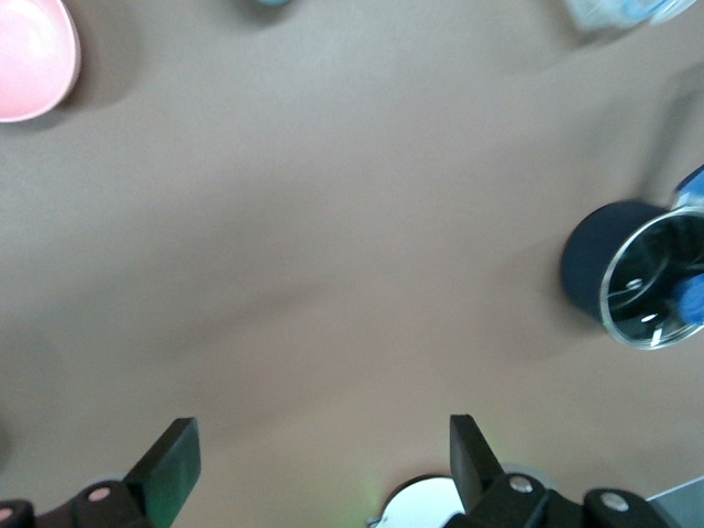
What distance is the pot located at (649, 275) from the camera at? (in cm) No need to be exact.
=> 52
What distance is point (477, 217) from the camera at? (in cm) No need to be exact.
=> 50
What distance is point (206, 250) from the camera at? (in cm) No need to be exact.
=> 47
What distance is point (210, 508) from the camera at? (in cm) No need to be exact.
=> 59
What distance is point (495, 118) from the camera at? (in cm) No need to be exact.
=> 47
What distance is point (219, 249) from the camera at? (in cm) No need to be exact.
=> 47
